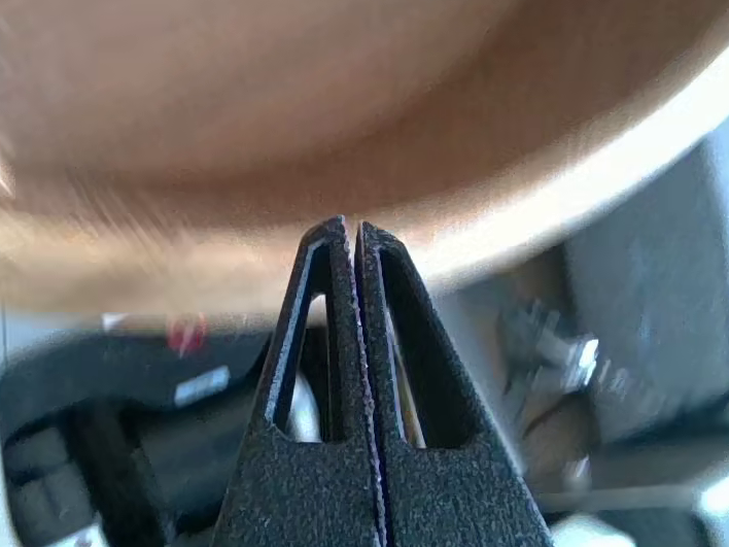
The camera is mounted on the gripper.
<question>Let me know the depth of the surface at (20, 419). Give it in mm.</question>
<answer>452 millimetres</answer>
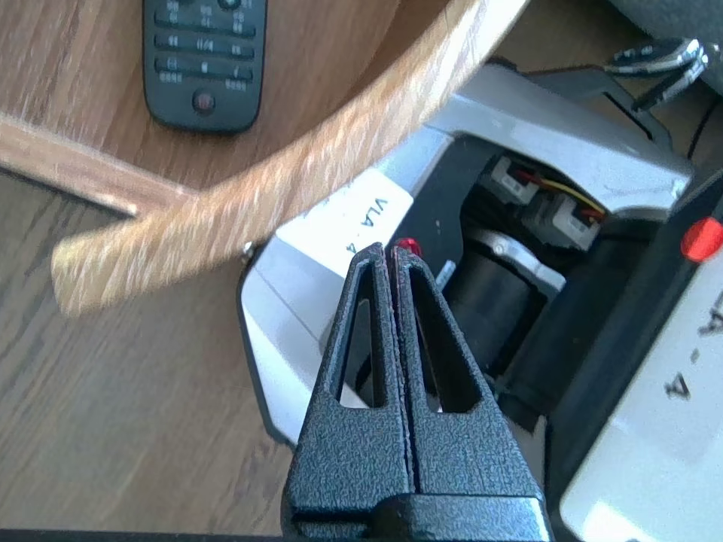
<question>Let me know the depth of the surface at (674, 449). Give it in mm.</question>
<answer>184 millimetres</answer>
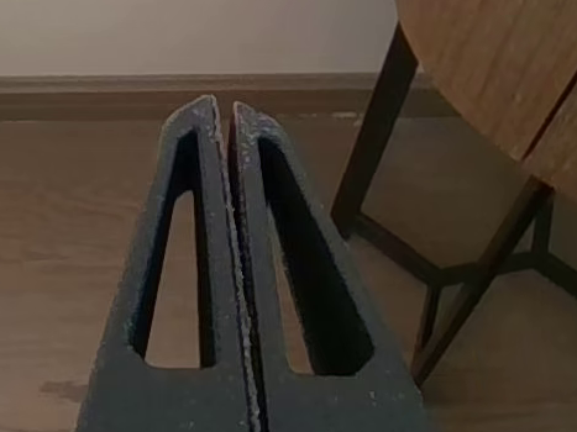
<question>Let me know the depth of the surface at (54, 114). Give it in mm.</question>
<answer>1079 millimetres</answer>
